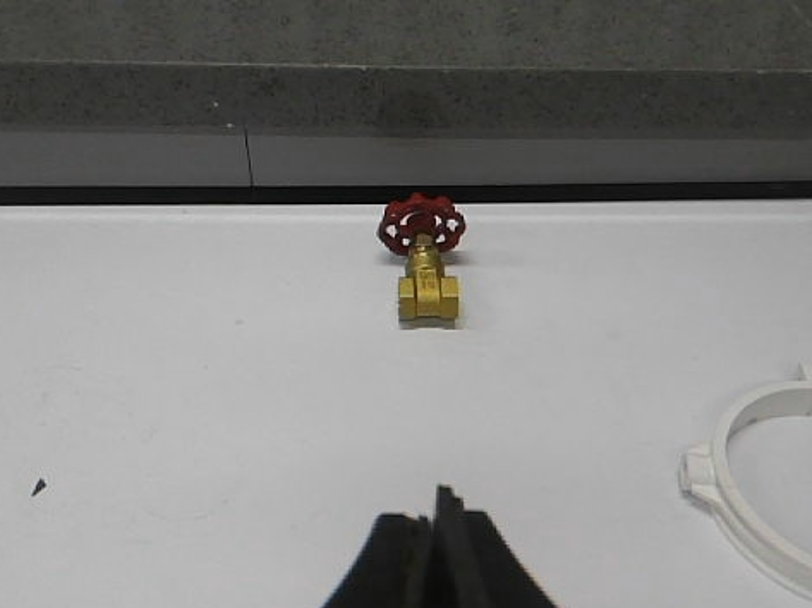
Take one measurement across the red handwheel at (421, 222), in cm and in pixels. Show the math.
Actual span ≈ 5.2 cm
Edge pixels: (379, 226), (464, 219)
Span in pixels = sqrt((464 - 379)^2 + (226 - 219)^2) = 85 px
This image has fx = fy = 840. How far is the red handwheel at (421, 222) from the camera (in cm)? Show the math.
Distance = focal length * actual span / span in pixels = 840 * 5.2 / 85 = 51.4 cm
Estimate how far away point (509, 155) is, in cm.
55.6
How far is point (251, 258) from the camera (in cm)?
51.9
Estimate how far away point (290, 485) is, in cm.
39.6
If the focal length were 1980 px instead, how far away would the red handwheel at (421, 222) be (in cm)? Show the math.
Distance = focal length * actual span / span in pixels = 1980 * 5.2 / 85 = 121.1 cm
